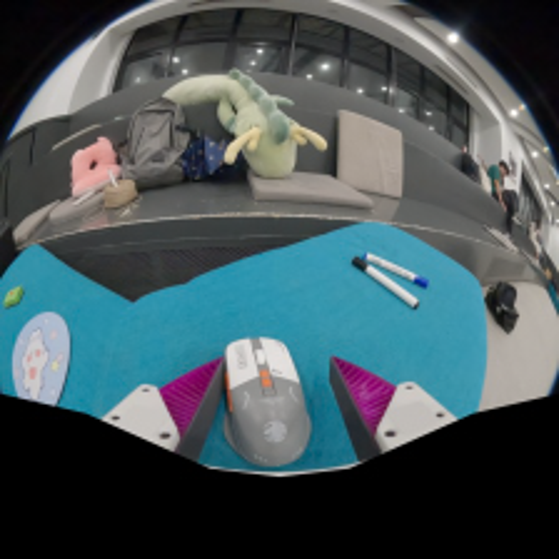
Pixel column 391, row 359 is 0.0 centimetres above the table.
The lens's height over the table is 19.5 centimetres.
